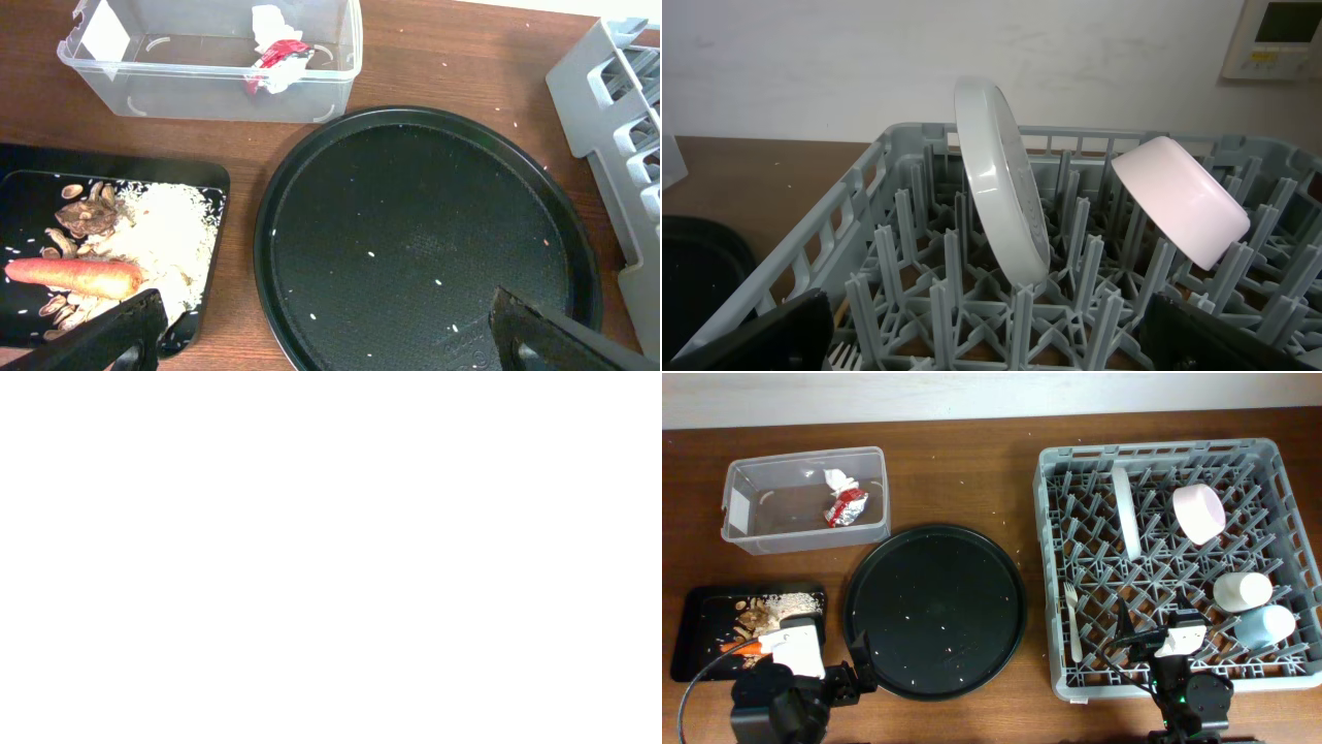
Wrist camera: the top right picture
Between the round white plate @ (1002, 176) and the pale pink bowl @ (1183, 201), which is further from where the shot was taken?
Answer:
Probably the pale pink bowl.
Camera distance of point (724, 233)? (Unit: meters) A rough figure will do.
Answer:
Its depth is about 0.37 meters.
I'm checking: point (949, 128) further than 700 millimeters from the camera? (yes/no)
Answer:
no
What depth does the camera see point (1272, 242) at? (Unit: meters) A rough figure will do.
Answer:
Somewhere near 0.36 meters.
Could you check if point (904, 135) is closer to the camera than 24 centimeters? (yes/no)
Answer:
no
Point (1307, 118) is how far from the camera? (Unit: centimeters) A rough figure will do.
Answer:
Close to 59 centimeters.
